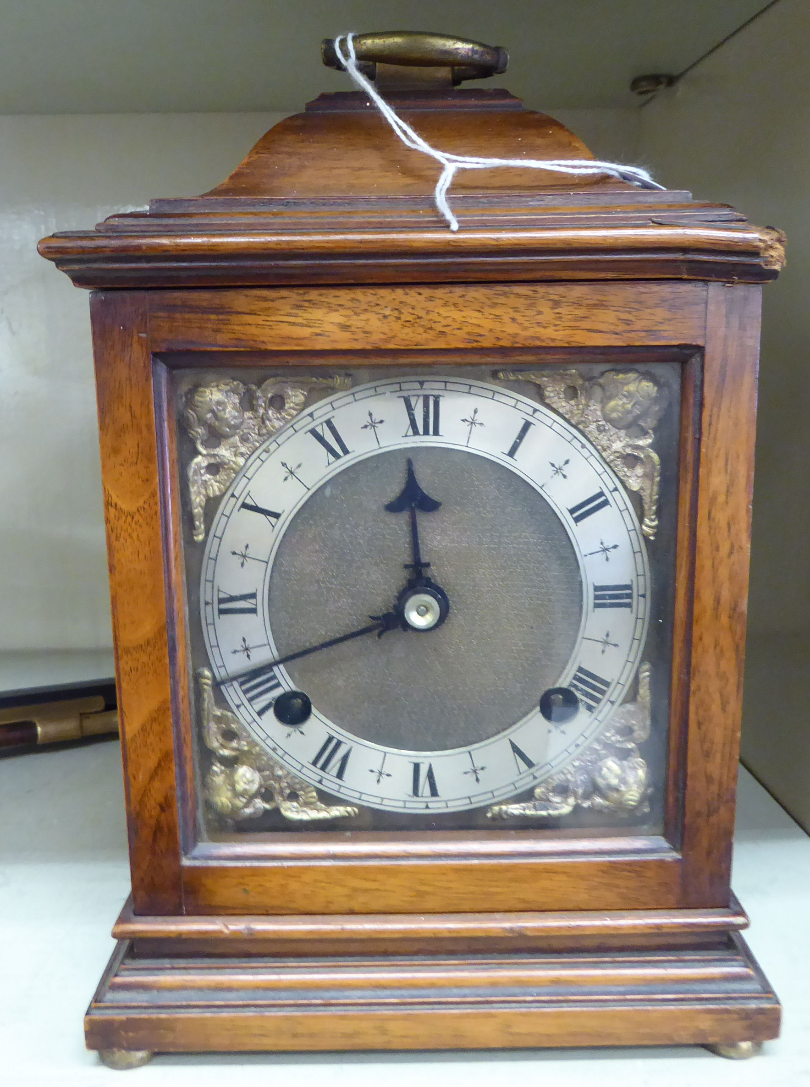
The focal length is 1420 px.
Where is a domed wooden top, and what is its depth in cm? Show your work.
Location: (398, 223)
Edges: (45, 239), (773, 234)
Size in pixels = √((773 - 45)² + (239 - 234)²) = 728 px
Physical size ≈ 18.8 cm
Distance = focal length · physical size / size in pixels = 1420 · 18.8 / 728 = 36.7 cm
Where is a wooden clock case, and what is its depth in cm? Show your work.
Location: (432, 304)
Edges: (419, 96), (432, 1048)
Size in pixels = √((432 - 419)² + (1048 - 96)²) = 952 px
Physical size ≈ 25.9 cm
Distance = focal length · physical size / size in pixels = 1420 · 25.9 / 952 = 38.6 cm
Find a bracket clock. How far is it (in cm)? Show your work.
Location: (428, 590)
Edges: (421, 35), (436, 1047)
Size in pixels = √((436 - 421)² + (1047 - 35)²) = 1012 px
Physical size ≈ 27.7 cm
Distance = focal length · physical size / size in pixels = 1420 · 27.7 / 1012 = 38.9 cm
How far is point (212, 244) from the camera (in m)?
0.358
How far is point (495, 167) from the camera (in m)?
0.388
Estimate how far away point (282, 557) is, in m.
0.390
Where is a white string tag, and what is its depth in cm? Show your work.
Location: (472, 161)
Edges: (335, 50), (661, 187)
Size in pixels = √((661 - 335)² + (187 - 50)²) = 354 px
Physical size ≈ 9.6 cm
Distance = focal length · physical size / size in pixels = 1420 · 9.6 / 354 = 38.5 cm
